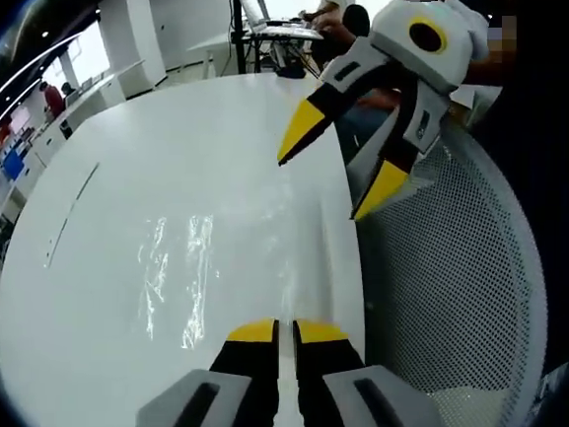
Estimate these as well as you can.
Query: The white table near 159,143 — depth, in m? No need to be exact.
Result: 0.39
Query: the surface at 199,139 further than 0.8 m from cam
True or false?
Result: False.
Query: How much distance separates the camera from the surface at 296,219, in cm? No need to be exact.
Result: 27
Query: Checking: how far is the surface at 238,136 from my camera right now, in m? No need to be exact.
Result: 0.38
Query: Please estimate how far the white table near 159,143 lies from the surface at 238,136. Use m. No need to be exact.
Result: 0.19
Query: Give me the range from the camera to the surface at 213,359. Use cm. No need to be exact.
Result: 17
